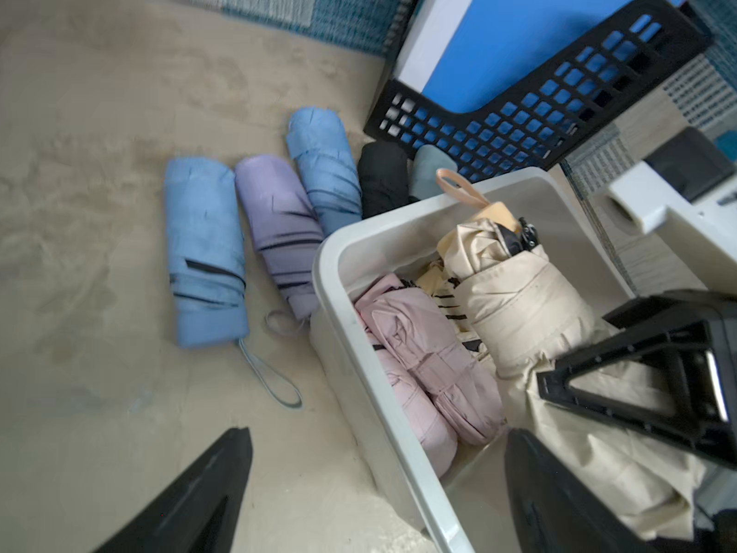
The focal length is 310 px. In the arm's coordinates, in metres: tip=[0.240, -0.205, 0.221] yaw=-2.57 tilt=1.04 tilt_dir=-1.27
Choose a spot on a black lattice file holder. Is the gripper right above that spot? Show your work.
Black lattice file holder: pixel (602, 73)
Where the gripper would land: (279, 450)
Error right in the image ~ 0.258 m
Error up in the image ~ 0.336 m
Image right, in the arm's axes = (cos(yaw), sin(yaw)) = (cos(-2.57), sin(-2.57)) = (-0.841, -0.541)
Image up, in the arm's axes = (-sin(yaw), cos(yaw)) = (0.541, -0.841)
Move = error right * image right + error up * image up = 0.258 * (-0.841, -0.541) + 0.336 * (0.541, -0.841) = (-0.035, -0.422) m
Target = tip + move = (0.240, -0.205) + (-0.035, -0.422) = (0.205, -0.627) m
Length of the move = sqrt((-0.035)**2 + (-0.422)**2) = 0.423 m
Lined up (within 0.02 m)? 0.423 >= 0.02, so no
